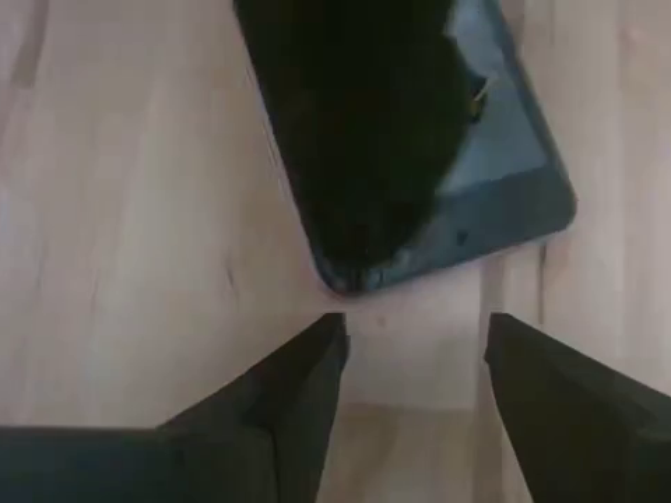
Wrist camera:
Let me know the depth of the spot at (45, 348). Tell me briefly.
The spot at (45, 348) sits 102 mm from the camera.

How much distance separates the camera from the spot at (206, 295)? Tell me briefly.
Seen from the camera, the spot at (206, 295) lies at a depth of 109 mm.

The spot at (315, 277) is how far from the spot at (45, 348)? Tell me briefly.
As the crow flies, the spot at (45, 348) to the spot at (315, 277) is 61 mm.

Range to the spot at (355, 186)? Tell me briefly.
The distance between the lens and the spot at (355, 186) is 111 mm.

